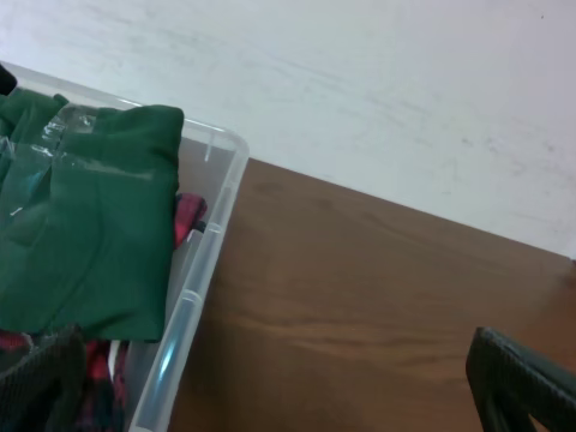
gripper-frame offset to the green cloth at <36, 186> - 11 centimeters to the left, 1 centimeter up and 9 centimeters forward.
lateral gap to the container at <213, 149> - 5 centimeters to the left.
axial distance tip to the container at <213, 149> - 23 centimeters.
